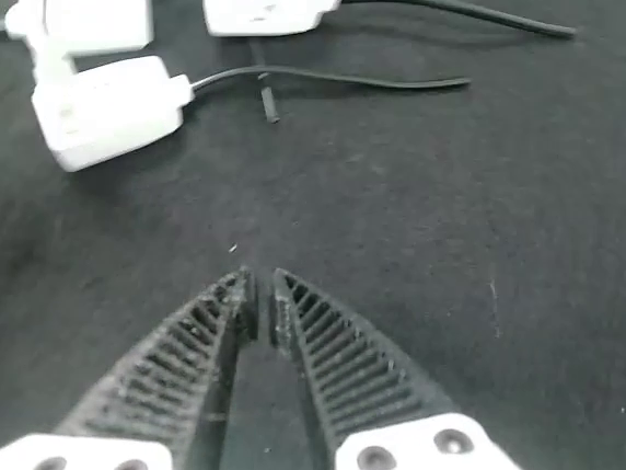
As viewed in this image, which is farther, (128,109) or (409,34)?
(409,34)

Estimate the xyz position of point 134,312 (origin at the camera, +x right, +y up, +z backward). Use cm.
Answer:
(-6.5, -2.8, -18.2)

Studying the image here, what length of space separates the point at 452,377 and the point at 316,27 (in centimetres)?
16.5

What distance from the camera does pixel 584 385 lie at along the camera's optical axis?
193mm

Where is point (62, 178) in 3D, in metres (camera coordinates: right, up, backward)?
(-0.099, 0.023, -0.195)

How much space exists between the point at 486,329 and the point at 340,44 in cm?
14.2

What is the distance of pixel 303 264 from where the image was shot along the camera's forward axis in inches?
7.69

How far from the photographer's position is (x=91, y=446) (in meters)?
0.075

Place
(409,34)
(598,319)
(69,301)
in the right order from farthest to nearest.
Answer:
(409,34) > (598,319) > (69,301)

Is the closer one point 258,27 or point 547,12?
point 258,27

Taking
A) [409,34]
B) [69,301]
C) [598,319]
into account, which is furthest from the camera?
[409,34]

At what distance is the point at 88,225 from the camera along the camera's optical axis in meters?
0.190

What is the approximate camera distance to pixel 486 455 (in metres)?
0.077

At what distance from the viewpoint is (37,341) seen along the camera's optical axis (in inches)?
6.89

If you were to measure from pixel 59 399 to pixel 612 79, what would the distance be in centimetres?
27.6

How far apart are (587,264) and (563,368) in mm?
45

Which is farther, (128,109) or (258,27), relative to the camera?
(258,27)

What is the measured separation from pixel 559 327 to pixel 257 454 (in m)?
0.124

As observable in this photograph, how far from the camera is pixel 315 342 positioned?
0.105 metres

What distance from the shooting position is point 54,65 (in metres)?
0.164

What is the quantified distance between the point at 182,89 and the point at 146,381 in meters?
0.140

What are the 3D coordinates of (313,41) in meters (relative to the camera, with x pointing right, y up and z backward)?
(0.000, 0.091, -0.231)

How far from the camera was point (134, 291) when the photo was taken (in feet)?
0.605
